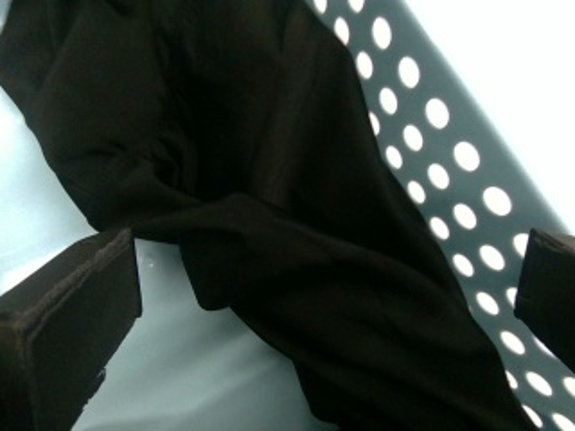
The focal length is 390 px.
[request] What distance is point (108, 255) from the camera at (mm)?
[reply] Approximately 75 mm.
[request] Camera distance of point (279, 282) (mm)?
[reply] 113 mm or so.
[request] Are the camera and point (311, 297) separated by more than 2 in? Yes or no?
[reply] Yes.
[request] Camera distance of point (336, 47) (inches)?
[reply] 5.3 in or so.
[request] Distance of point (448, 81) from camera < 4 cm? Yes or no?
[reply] No.
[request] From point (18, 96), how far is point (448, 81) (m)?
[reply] About 0.170 m, straight-line.
